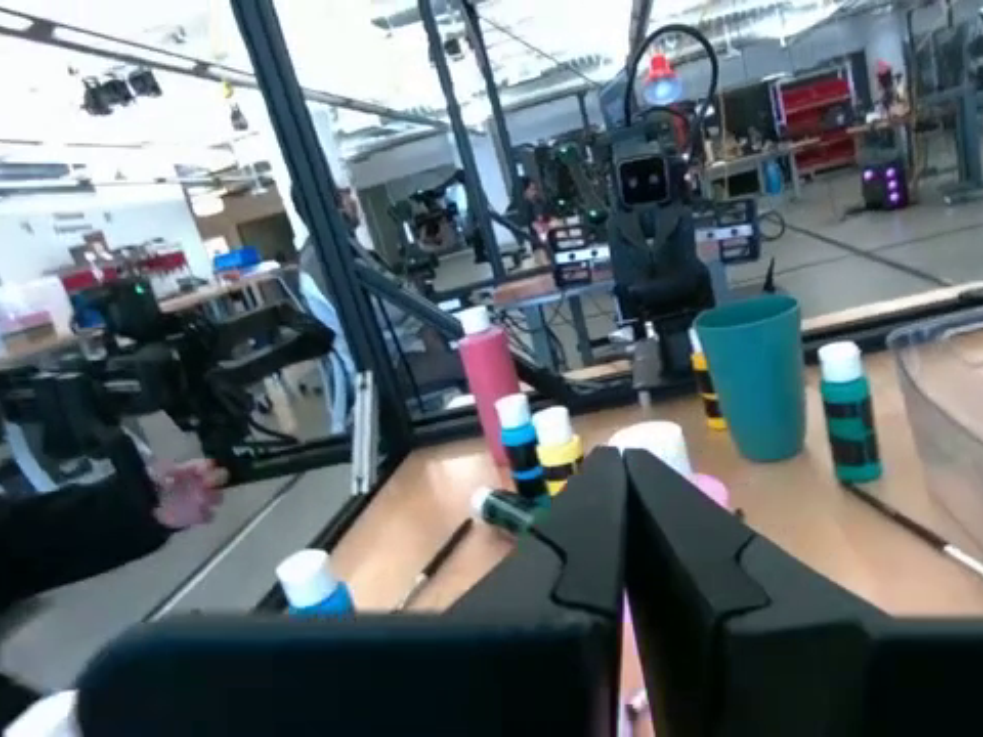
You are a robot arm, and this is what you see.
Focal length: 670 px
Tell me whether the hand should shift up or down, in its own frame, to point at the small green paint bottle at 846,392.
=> Down
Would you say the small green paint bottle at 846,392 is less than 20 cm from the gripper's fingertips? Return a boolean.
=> False
